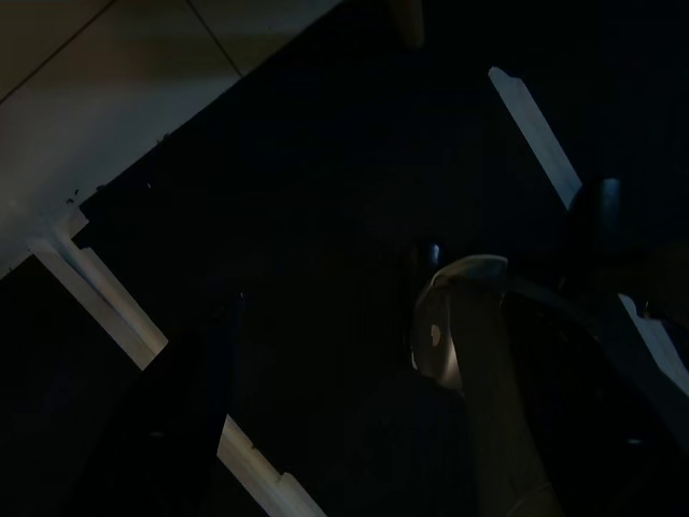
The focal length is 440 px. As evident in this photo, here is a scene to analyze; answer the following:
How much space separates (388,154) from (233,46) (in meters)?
0.26

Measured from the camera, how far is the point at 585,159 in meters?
0.60

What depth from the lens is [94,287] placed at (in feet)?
2.07

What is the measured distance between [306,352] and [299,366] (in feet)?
0.08

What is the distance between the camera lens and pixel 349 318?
630mm

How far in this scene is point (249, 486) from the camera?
67.3 cm

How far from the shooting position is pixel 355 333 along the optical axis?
631mm

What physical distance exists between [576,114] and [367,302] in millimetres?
387

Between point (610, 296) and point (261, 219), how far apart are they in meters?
0.52

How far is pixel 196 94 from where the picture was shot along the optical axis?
0.60 m

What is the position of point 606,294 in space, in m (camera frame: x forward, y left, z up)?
(0.615, -0.371, -0.054)

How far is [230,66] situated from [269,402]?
0.48m

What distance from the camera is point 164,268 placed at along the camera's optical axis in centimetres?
63.2

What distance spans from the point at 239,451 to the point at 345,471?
0.544ft

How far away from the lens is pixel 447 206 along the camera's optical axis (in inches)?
24.01

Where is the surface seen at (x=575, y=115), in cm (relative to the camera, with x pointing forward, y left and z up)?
(58.7, -31.2, 19.3)

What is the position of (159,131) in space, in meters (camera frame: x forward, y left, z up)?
(0.605, 0.264, 0.175)

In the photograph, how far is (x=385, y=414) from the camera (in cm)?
64.8
